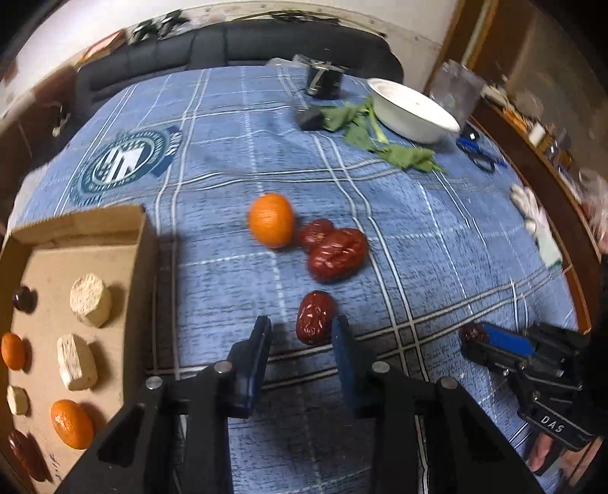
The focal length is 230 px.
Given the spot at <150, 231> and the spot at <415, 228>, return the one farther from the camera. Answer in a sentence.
That would be the spot at <415, 228>.

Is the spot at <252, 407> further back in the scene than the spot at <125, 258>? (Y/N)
N

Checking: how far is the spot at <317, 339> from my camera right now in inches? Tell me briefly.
4.8 inches from the camera.

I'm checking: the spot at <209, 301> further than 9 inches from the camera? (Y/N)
N

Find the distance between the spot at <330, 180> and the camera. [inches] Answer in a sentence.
It's about 7.7 inches away.

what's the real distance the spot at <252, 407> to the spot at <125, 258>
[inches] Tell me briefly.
About 5.5 inches apart.

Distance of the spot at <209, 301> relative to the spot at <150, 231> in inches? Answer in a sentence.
I get 2.3 inches.

